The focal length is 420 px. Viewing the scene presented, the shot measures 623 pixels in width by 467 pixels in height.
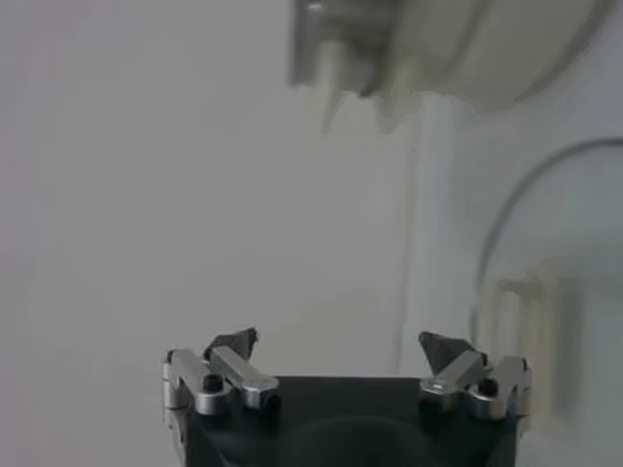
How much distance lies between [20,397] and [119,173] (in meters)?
0.389

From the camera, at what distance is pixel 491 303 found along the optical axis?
0.408 metres

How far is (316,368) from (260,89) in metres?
0.463

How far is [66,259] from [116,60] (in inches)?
12.66

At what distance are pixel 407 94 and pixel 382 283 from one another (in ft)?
1.359

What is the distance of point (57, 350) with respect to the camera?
2.194 ft

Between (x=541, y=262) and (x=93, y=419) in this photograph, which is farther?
(x=93, y=419)

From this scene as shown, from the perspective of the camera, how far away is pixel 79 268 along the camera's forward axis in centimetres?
66.8

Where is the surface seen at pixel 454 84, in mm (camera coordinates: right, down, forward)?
(122, -126, 350)

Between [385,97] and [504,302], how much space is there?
22.2cm

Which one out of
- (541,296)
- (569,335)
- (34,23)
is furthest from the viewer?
(34,23)

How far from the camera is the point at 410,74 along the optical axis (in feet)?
1.058

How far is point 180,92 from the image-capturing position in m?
0.667

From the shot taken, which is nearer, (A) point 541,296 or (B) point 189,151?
(A) point 541,296

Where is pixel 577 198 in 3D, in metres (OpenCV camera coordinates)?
(0.198, -0.026, 0.302)

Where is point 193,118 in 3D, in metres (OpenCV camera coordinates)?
(-0.188, -0.183, 0.671)

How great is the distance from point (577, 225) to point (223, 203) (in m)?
0.509

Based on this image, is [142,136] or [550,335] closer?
[550,335]

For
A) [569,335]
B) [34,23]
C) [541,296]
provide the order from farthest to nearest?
[34,23]
[541,296]
[569,335]

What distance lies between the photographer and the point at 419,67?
0.322 metres

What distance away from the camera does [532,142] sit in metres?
0.356

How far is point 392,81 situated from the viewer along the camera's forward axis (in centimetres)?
32.7

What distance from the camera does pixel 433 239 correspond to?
56.7cm
